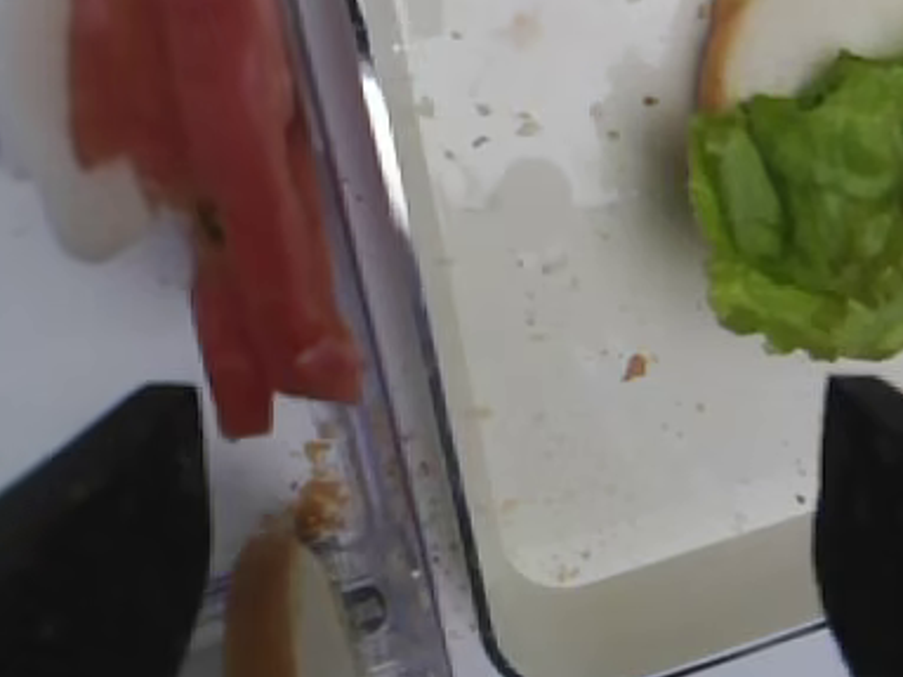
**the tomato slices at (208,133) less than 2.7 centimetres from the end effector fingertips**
No

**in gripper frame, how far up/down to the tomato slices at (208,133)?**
Up: 2.4 centimetres

